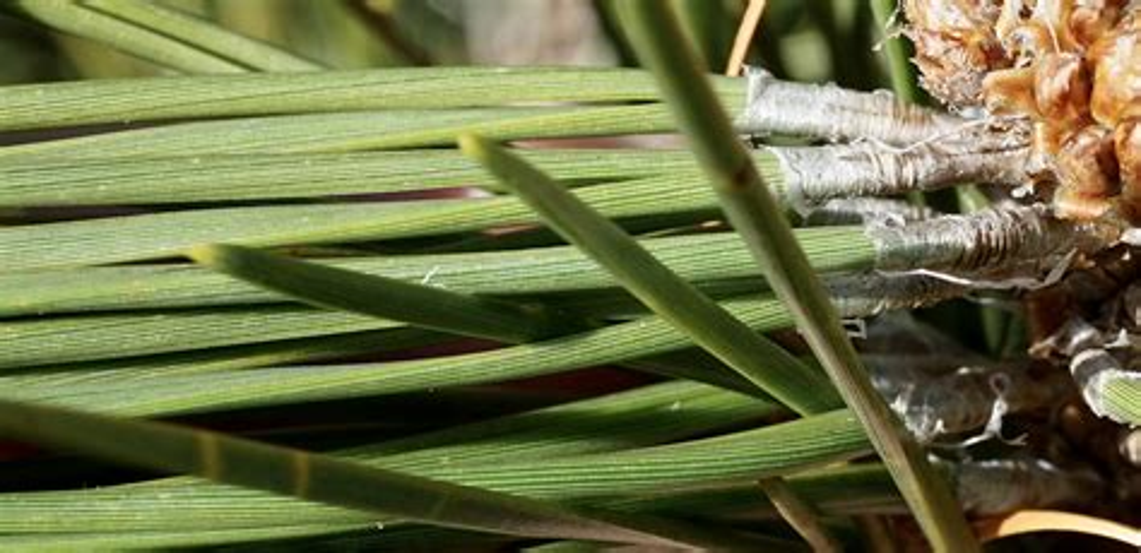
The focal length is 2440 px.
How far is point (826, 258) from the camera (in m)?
0.125
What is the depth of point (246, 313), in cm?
12.7
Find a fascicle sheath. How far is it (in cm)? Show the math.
Location: (891, 169)
Edge pixels: (783, 174), (1026, 164)
Size in the image = sqrt((1026 - 783)**2 + (174 - 164)**2) = 243 px
Physical size ~ 1.3 cm
Distance = focal length * physical size / size in the image = 2440 * 1.3 / 243 = 13.1 cm
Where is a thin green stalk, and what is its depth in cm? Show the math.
Location: (386, 294)
Edge pixels: (188, 256), (564, 333)
Size in the image = sqrt((564 - 188)**2 + (333 - 256)**2) = 384 px
Physical size ~ 1.8 cm
Distance = focal length * physical size / size in the image = 2440 * 1.8 / 384 = 11.4 cm
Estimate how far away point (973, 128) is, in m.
0.133
